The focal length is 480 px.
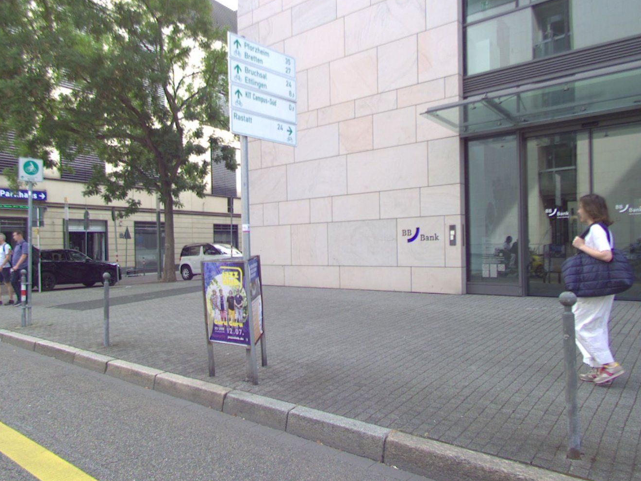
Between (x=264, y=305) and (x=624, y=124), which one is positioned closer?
(x=264, y=305)

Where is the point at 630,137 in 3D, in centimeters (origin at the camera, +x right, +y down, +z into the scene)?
(1457, -470, 2441)

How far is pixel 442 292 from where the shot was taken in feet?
35.9

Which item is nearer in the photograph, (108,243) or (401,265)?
(401,265)

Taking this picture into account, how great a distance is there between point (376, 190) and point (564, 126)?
4.03 metres

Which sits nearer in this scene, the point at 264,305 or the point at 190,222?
the point at 264,305

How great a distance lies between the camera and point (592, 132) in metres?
9.73

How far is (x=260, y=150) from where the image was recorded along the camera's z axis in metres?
14.1

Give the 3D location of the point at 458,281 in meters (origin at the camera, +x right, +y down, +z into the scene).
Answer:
(2.96, 0.87, 10.79)

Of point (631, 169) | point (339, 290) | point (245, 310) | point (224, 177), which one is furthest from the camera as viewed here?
point (224, 177)

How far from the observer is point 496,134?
34.8 ft

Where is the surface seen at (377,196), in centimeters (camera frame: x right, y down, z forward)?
(135, -102, 1194)

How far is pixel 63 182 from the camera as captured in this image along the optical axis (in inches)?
1069

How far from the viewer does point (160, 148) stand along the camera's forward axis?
17.1 m

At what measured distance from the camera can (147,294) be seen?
1311 centimetres

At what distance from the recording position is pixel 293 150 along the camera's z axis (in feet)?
44.0

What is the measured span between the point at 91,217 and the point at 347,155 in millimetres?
21989

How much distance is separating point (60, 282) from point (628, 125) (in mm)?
19330

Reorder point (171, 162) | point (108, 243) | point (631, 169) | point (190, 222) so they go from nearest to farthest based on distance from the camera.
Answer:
point (171, 162) < point (631, 169) < point (108, 243) < point (190, 222)

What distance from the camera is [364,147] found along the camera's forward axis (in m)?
12.1

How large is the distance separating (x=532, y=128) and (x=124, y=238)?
80.8 feet

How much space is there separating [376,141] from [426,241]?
266 cm

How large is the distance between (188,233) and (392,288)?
26.5 meters
